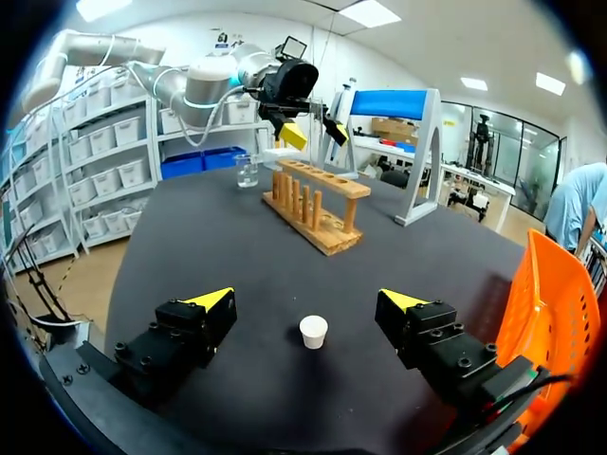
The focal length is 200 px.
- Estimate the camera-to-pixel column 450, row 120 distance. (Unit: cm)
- Pixel column 450, row 120 lies at roughly 416cm from the camera.
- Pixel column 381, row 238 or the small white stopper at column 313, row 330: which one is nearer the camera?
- Of pixel column 381, row 238 and the small white stopper at column 313, row 330, the shallower in depth is the small white stopper at column 313, row 330.
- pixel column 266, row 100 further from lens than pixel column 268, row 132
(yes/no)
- No.
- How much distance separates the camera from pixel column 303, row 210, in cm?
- From the viewpoint of this photo, pixel column 303, row 210 is 31cm away.
